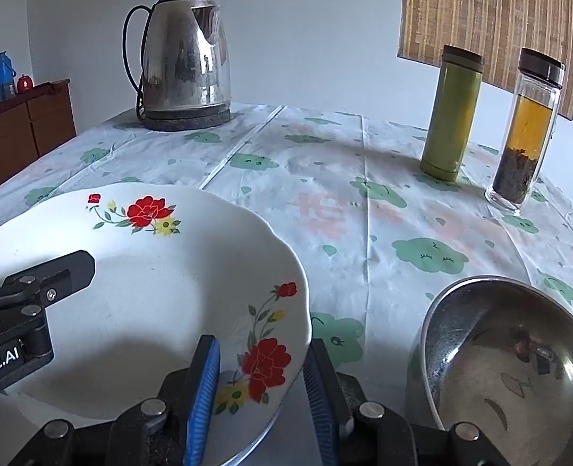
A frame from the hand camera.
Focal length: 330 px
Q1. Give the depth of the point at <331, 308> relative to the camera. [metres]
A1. 0.205 metres

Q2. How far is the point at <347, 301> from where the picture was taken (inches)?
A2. 8.3 inches

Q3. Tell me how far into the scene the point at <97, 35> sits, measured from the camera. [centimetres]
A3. 157.1 centimetres

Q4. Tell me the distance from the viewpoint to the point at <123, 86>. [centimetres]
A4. 176.8 centimetres

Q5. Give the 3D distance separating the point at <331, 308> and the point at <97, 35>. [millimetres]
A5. 2277 millimetres

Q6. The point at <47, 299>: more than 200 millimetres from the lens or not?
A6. no

